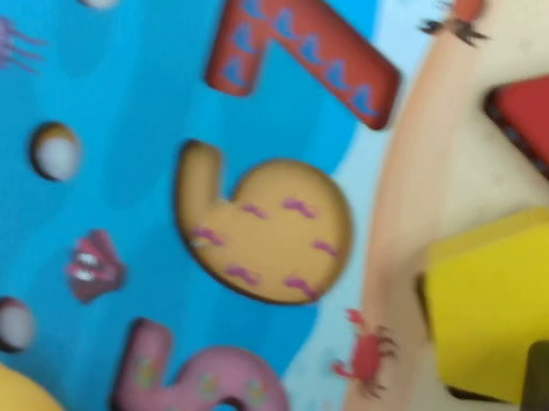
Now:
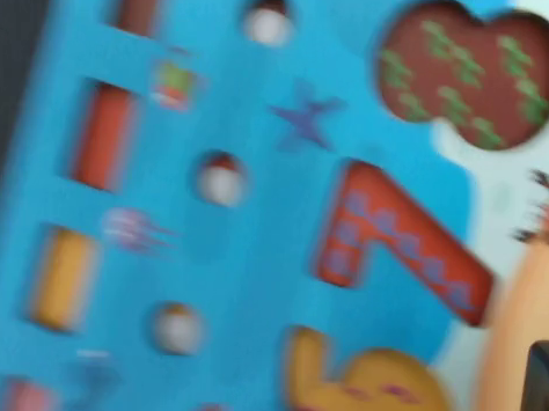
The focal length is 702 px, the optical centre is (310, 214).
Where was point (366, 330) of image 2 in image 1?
[263, 141]
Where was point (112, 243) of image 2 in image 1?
out of view
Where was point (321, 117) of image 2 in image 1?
out of view
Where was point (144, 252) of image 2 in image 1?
[16, 67]
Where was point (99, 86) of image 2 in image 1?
out of view
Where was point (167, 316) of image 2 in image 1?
[46, 139]
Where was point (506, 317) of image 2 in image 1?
[411, 118]
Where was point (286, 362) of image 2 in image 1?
[178, 181]
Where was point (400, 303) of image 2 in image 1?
[299, 110]
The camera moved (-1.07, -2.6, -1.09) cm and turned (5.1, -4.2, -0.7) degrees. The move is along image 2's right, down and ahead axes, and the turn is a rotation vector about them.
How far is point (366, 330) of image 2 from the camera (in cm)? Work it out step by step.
In image 1: (263, 141)
Lens distortion: small
Corrected for the turn = (263, 141) rotated by (-5.1, 4.2, 0.7) degrees = (315, 204)
Disparity in y = 204 - 330 = -126 px
Pixels from centre = 204 - 214 = -10 px
Depth = (focal length × move down - pixels from centre × move ahead) / disparity = (702 × (-2.6) - (-10) × (-1.09)) / (-126) = (-1825.2 - 10.9) / (-126) = -1836.1 / (-126) = 14.6 cm
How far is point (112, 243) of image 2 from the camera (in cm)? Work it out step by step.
In image 1: out of view, so can't triangulate
Estimated depth ≈ 16.3 cm
